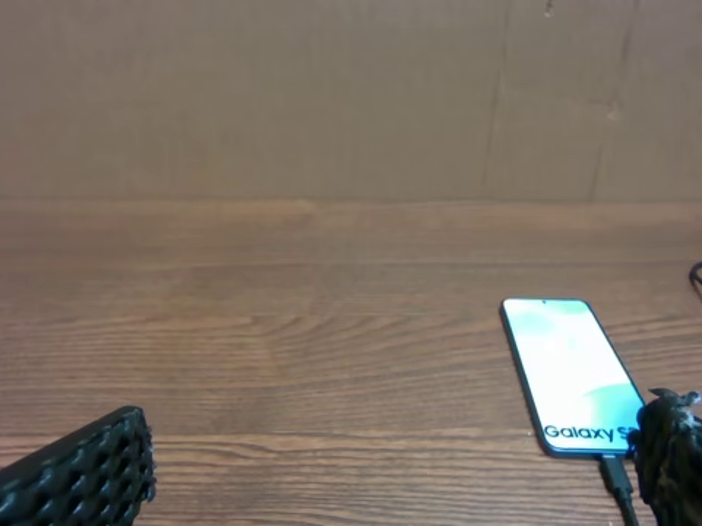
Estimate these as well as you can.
Input: what depth is the spot at pixel x=230, y=301 at
(a) 0.42 metres
(b) 0.29 metres
Output: (a) 0.42 metres
Input: what depth is the spot at pixel x=342, y=281 at
(a) 0.29 metres
(b) 0.45 metres
Output: (b) 0.45 metres
Input: what depth is the spot at pixel x=648, y=142 at
(a) 2.39 metres
(b) 0.28 metres
(c) 1.17 metres
(d) 0.57 metres
Output: (d) 0.57 metres
Input: what depth is the spot at pixel x=9, y=417 at
(a) 0.67 metres
(b) 0.07 metres
(c) 0.32 metres
(d) 0.15 metres
Output: (c) 0.32 metres
